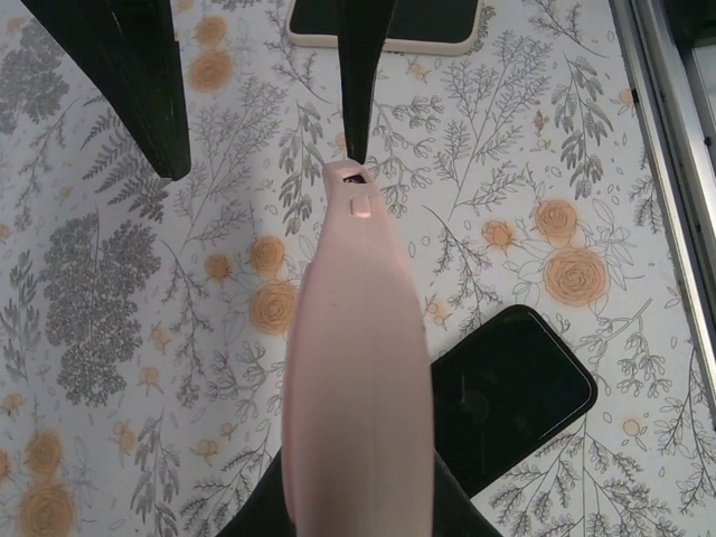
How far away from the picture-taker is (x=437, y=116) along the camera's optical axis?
36.0 centimetres

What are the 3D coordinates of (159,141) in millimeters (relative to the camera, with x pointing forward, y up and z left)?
(165, 44, 69)

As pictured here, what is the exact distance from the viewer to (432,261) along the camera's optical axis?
335mm

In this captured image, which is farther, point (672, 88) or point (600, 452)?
point (672, 88)

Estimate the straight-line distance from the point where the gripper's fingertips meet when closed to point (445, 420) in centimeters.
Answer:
21.9

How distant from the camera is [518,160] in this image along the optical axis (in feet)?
1.12

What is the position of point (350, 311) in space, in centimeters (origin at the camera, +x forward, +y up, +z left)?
(7.9, -0.7, 0.1)

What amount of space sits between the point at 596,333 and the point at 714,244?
93 millimetres

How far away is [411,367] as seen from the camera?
0.08 m

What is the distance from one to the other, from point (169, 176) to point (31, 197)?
0.31 m

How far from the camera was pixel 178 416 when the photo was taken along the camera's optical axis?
338 mm

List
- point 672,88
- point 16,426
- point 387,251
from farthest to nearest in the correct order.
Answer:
1. point 16,426
2. point 672,88
3. point 387,251

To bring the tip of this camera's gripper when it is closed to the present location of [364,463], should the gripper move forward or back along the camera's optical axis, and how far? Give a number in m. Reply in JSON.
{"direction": "back", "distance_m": 0.025}

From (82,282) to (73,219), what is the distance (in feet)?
0.18

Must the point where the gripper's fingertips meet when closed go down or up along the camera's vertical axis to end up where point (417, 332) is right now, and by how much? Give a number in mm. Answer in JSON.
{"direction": "up", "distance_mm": 24}

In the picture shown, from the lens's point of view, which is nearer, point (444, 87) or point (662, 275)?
point (662, 275)

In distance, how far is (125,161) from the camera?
1.305 ft

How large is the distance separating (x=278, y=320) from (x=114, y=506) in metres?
0.17

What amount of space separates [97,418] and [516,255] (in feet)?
1.05

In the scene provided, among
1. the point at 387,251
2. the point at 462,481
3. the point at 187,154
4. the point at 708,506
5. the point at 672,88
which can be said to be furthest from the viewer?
the point at 672,88

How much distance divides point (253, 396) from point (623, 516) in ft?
0.78

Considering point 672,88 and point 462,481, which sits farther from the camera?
point 672,88

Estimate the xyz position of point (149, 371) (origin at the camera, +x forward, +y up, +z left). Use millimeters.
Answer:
(350, -76, 153)

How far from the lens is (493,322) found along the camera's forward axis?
311 mm

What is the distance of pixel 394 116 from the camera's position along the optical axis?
1.201 ft

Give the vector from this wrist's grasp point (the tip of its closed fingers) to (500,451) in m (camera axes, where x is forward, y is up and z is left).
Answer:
(0.194, -0.075, -0.085)

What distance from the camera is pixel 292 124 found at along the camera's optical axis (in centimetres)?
38.0
